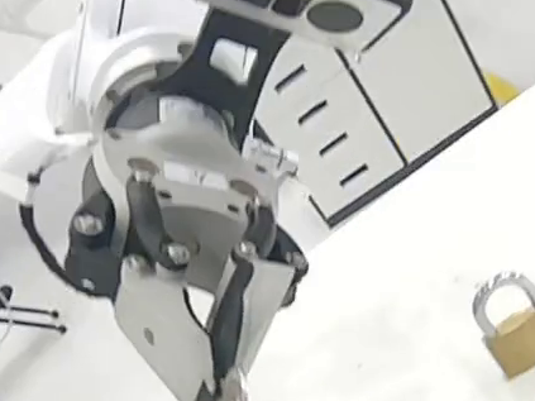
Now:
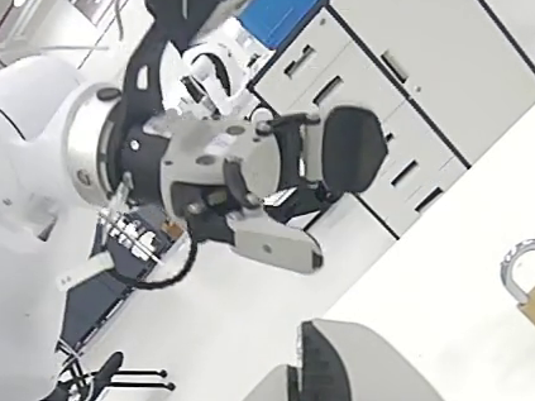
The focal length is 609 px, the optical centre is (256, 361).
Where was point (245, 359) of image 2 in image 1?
hidden
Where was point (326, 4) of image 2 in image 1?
out of view
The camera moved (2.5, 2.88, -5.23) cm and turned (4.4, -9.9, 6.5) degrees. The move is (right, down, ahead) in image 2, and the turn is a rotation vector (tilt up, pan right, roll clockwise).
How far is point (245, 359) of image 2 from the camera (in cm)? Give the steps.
Match in image 1: hidden, so can't triangulate
Depth ≈ 296.7 cm
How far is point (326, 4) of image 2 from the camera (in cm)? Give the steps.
Match in image 1: out of view, so can't triangulate
Depth ≈ 193.3 cm
